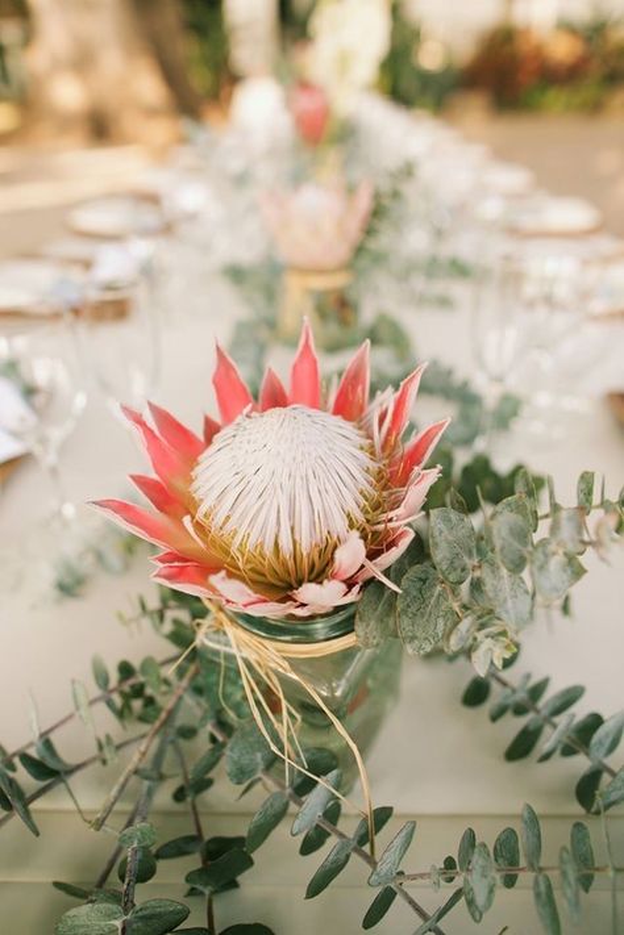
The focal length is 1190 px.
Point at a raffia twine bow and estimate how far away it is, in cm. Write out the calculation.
Location: (265, 677)
Edge pixels: (204, 599), (373, 854)
Apparent span = √((373 - 204)² + (854 - 599)²) = 306 px
Physical span ≈ 16.1 cm
Depth = focal length × physical span / apparent span = 1190 × 16.1 / 306 = 62.6 cm
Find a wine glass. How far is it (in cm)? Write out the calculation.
Location: (495, 333)
Edge pixels: (486, 449), (499, 257)
Apparent span = √((499 - 486)² + (449 - 257)²) = 192 px
Physical span ≈ 15.3 cm
Depth = focal length × physical span / apparent span = 1190 × 15.3 / 192 = 94.8 cm
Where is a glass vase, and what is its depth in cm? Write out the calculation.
Location: (335, 683)
Edge pixels: (298, 620), (371, 743)
Apparent span = √((371 - 298)² + (743 - 620)²) = 143 px
Physical span ≈ 7.9 cm
Depth = focal length × physical span / apparent span = 1190 × 7.9 / 143 = 65.7 cm
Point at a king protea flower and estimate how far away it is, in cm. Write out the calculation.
Location: (285, 488)
Edge pixels: (134, 533), (442, 430)
Apparent span = √((442 - 134)² + (533 - 430)²) = 325 px
Physical span ≈ 16.5 cm
Depth = focal length × physical span / apparent span = 1190 × 16.5 / 325 = 60.4 cm
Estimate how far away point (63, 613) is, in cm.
81.7
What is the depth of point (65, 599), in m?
0.830
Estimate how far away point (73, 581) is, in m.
0.834
